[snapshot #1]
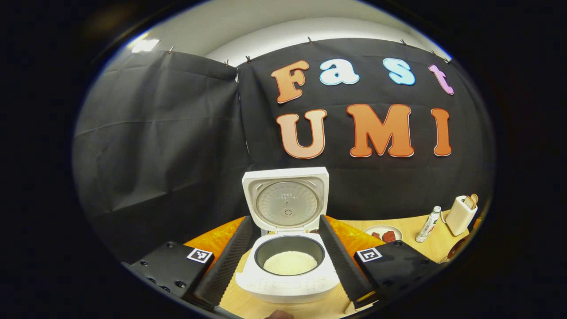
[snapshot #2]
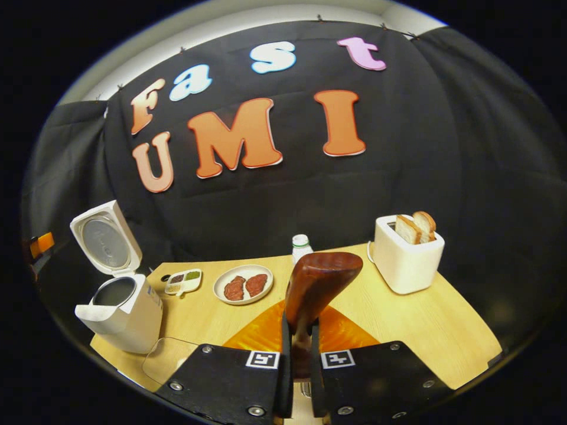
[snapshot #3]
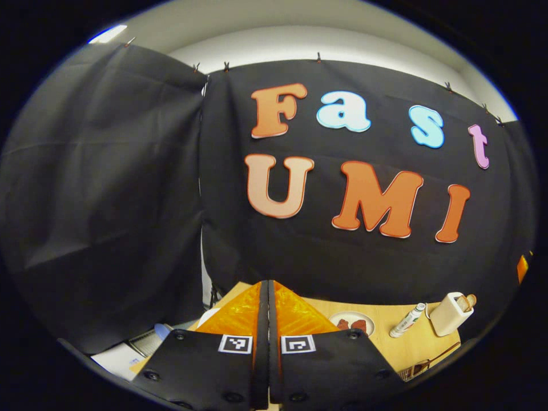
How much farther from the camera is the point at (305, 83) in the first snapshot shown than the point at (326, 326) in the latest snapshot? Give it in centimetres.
67.8
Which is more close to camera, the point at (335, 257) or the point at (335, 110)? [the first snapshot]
point at (335, 257)
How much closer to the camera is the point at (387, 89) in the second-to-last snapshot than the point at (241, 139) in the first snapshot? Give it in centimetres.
49.1
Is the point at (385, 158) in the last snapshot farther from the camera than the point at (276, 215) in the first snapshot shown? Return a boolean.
true
